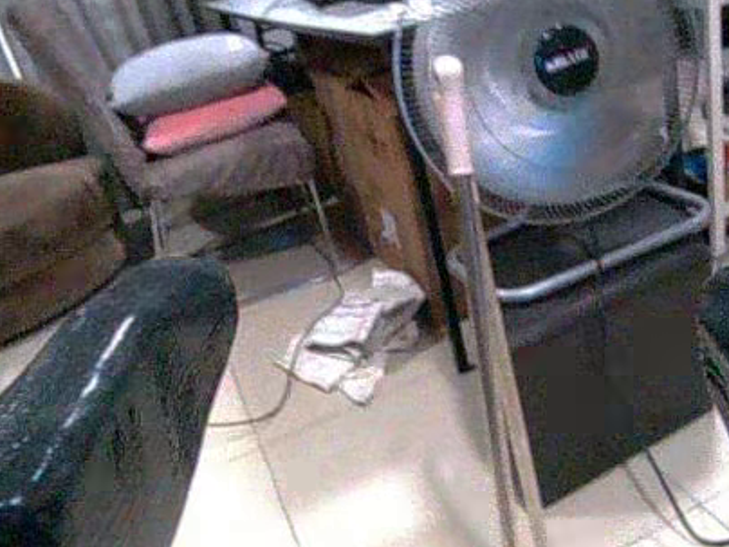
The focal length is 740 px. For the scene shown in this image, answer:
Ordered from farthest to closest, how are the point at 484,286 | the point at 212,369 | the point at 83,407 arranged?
the point at 484,286
the point at 212,369
the point at 83,407

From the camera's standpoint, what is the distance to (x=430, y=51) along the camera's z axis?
1020 mm

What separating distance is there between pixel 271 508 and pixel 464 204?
826 millimetres

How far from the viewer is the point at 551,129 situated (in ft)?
3.405

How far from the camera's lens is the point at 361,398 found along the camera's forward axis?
1.491 m

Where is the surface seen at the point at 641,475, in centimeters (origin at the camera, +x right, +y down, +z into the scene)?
(44.2, 32.1, 116.2)

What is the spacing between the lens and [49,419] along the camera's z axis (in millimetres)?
66

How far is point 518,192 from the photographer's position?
41.64 inches

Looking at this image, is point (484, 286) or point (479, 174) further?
point (479, 174)

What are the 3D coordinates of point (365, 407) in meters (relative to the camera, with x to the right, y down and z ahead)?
(0.003, 0.262, 1.474)

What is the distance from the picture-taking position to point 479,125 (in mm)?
1030

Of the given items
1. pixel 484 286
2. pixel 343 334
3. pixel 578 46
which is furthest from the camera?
pixel 343 334

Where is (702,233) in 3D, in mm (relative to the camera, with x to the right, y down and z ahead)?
(534, -63, 1125)

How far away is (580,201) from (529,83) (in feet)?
0.638

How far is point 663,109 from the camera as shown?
1.081 m

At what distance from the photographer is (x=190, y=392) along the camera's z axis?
88 millimetres

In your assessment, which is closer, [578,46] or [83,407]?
[83,407]

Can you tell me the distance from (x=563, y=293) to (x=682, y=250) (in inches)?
8.06

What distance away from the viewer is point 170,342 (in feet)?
0.267

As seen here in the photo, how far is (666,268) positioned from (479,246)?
0.520 meters

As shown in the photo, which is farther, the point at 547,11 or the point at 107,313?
the point at 547,11

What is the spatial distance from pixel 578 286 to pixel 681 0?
46.1 cm

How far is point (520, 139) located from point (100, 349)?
1.015m
